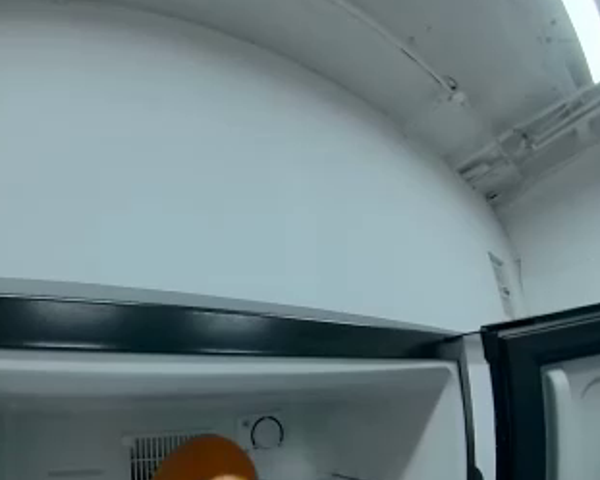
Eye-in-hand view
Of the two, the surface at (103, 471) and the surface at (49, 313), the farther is the surface at (103, 471).
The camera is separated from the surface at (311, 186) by 1228 mm.
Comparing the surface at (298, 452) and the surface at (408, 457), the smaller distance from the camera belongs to the surface at (408, 457).
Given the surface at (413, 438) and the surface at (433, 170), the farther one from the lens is the surface at (433, 170).
